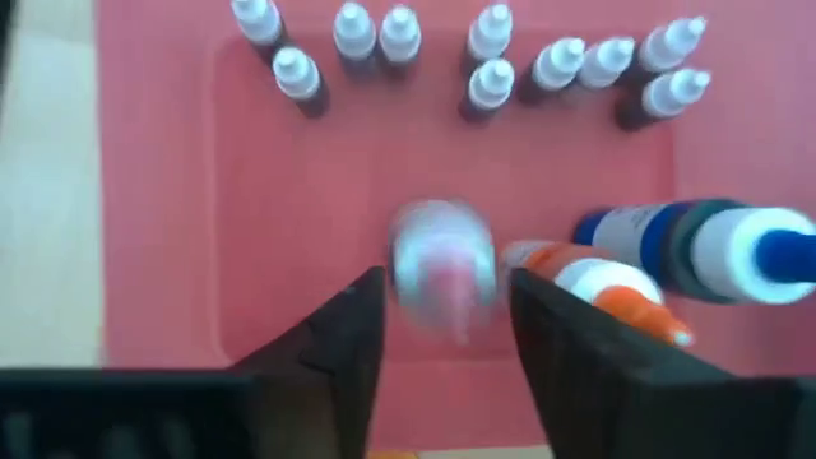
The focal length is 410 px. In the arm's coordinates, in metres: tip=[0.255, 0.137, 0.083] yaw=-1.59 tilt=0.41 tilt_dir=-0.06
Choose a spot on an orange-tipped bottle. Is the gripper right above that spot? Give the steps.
Orange-tipped bottle: pixel (610, 284)
Going straight down, the gripper lands at: (446, 299)
Offset right in the image ≈ 0.044 m
Offset up in the image ≈ 0.004 m
Image right, in the arm's axes = (cos(yaw), sin(yaw)) = (cos(-1.59), sin(-1.59)) = (-0.019, -1.000)
Image up, in the arm's axes = (-sin(yaw), cos(yaw)) = (1.000, -0.019)
Move = offset right × image right + offset up × image up = 0.044 × (-0.019, -1.000) + 0.004 × (1.000, -0.019) = (0.003, -0.044) m
Target = tip + move = (0.255, 0.137) + (0.003, -0.044) = (0.258, 0.093) m
Distance to move = √(0.003² + (-0.044)²) = 0.044 m
Lined up (within 0.02 m)? 0.044 ≥ 0.02, so no
